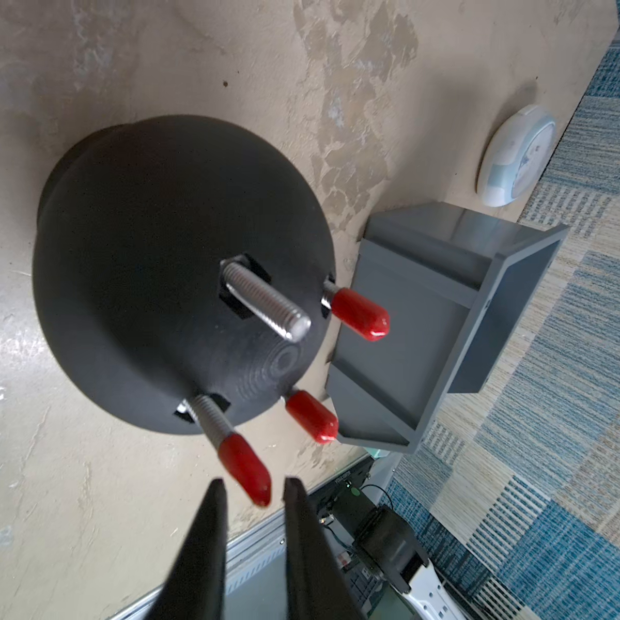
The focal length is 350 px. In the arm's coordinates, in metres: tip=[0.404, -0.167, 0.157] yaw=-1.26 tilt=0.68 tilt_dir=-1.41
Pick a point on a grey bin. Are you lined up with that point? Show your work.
Grey bin: pixel (452, 267)
Going straight down, the gripper lands at: (200, 420)
Error right in the image ≈ 0.227 m
Error up in the image ≈ -0.028 m (measured in the arm's xy plane; from this camera angle, the point appears above the landing spot)
Image right, in the arm's axes = (cos(yaw), sin(yaw)) = (cos(-1.26), sin(-1.26)) = (0.306, -0.952)
Image up, in the arm's axes = (-sin(yaw), cos(yaw)) = (0.952, 0.306)
Move = error right × image right + error up × image up = 0.227 × (0.306, -0.952) + (-0.028) × (0.952, 0.306) = (0.043, -0.225) m
Target = tip + move = (0.404, -0.167) + (0.043, -0.225) = (0.447, -0.392) m
Distance to move = √(0.043² + (-0.225)²) = 0.229 m
Lined up (within 0.02 m)? 0.229 ≥ 0.02, so no
